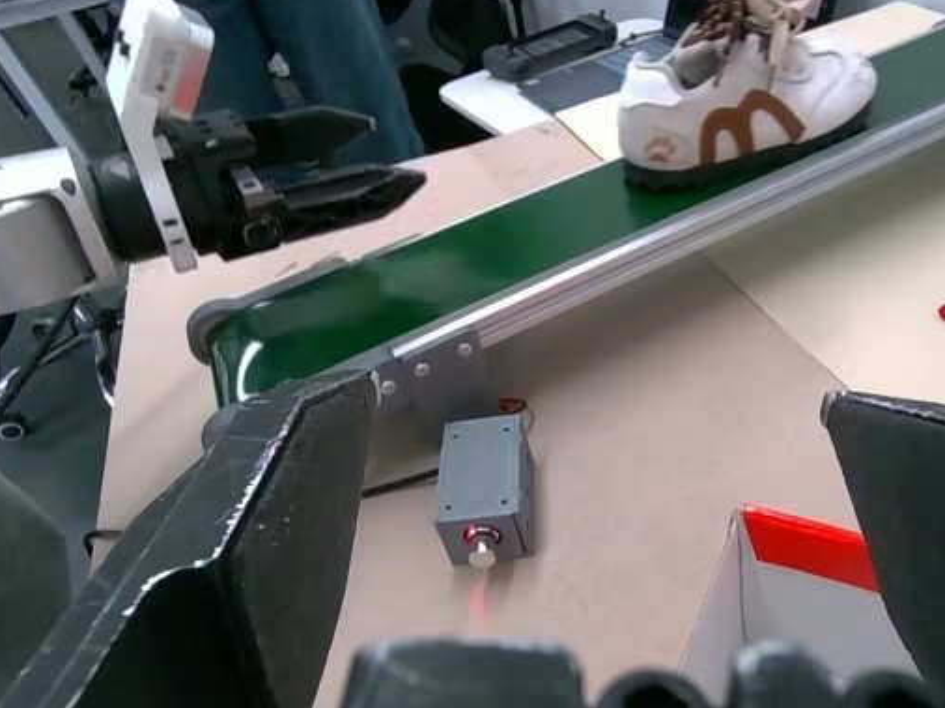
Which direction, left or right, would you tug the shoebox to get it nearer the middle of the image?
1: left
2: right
1: left
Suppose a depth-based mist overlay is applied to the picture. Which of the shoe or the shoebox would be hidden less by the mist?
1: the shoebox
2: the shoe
1: the shoebox
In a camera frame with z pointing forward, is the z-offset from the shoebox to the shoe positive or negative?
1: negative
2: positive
2: positive
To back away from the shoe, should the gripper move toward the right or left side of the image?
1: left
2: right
1: left
